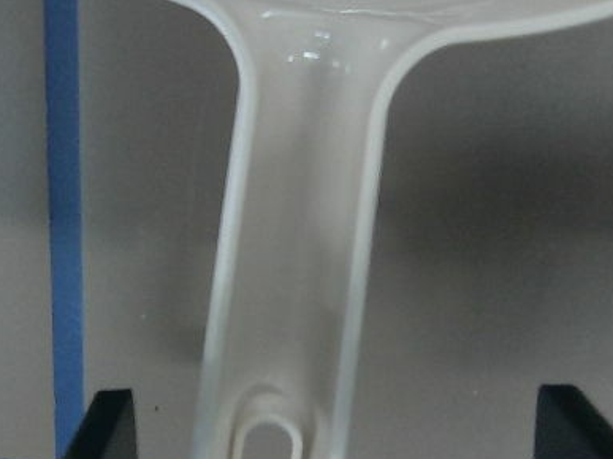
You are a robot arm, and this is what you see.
| less depth (pixel (243, 2) vs pixel (168, 295)) | Pixel (243, 2). |
| less depth (pixel (268, 110) vs pixel (479, 113)) | Pixel (268, 110). |
| less depth (pixel (277, 364) vs pixel (507, 141)) | Pixel (277, 364). |
| viewer distance to pixel (116, 37) | 21.0 cm. |
| line length pixel (479, 113) to pixel (277, 364) | 9.5 cm. |
